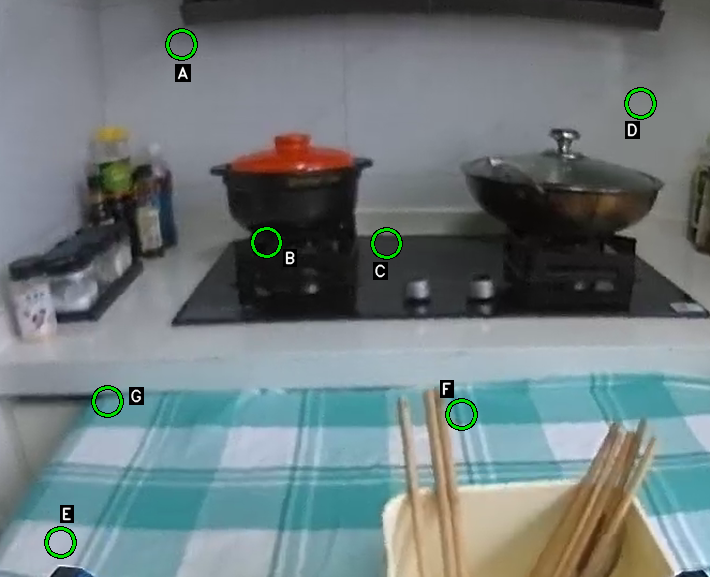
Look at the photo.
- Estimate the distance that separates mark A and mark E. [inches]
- 38.5 in
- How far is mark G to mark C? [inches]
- It comes to 23.6 in.
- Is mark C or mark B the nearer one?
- The closer one is mark B.
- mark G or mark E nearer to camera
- Mark E is in front.
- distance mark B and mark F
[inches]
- Roughly 17.0 in in a straight line.
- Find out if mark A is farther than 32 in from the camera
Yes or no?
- Yes.
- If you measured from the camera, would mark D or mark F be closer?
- Should be mark F.
